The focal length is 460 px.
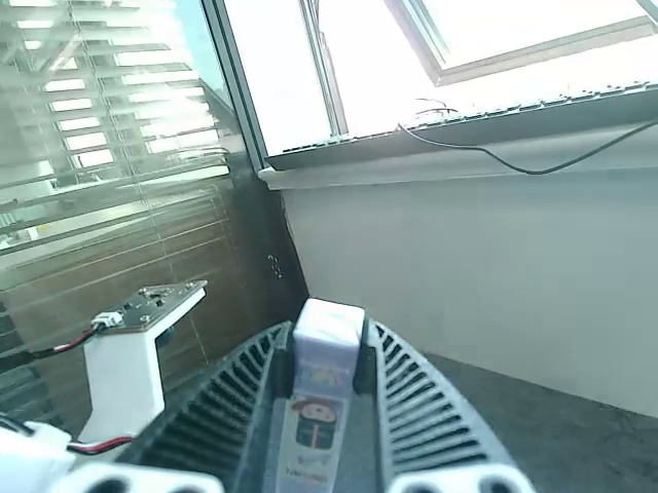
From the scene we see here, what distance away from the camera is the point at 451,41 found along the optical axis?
0.727m

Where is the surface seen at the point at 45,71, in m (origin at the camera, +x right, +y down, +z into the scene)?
(-0.348, -0.206, 0.543)

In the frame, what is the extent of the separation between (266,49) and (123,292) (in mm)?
402

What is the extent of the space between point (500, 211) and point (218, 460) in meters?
0.402

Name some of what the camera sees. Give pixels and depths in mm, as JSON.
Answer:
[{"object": "white block", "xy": [324, 385], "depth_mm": 121}]

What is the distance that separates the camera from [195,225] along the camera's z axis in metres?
0.642

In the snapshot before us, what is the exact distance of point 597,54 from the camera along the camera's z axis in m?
0.574

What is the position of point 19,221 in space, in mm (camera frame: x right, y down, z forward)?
(-360, -29, 517)

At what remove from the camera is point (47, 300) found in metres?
0.532

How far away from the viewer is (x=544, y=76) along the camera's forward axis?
639 millimetres

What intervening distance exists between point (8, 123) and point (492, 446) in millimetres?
616

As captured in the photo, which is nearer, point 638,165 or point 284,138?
point 638,165

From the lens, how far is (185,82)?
643 mm

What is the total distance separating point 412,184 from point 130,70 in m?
0.399

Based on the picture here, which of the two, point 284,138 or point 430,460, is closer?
point 430,460

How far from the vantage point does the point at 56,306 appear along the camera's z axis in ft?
1.760

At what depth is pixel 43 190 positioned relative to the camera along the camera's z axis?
20.91 inches
